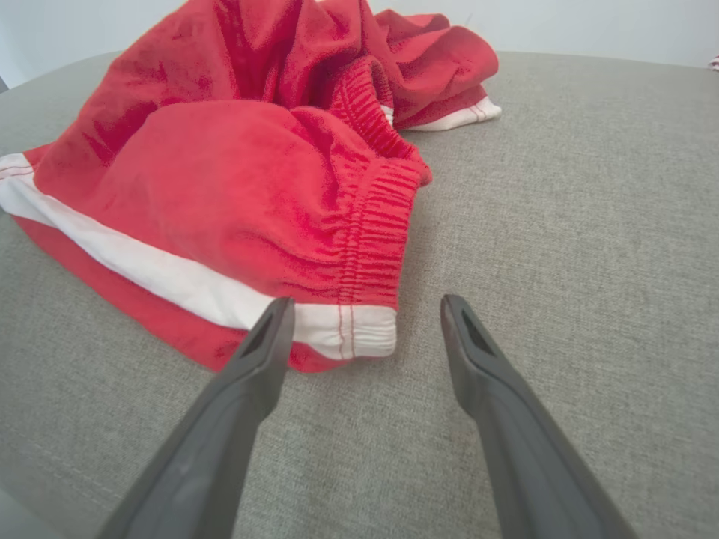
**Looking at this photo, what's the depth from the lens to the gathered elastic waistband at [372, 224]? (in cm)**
11.1cm.

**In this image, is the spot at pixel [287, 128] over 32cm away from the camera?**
No.

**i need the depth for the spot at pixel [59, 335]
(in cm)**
16.7cm.

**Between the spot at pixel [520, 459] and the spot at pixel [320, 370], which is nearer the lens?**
The spot at pixel [520, 459].

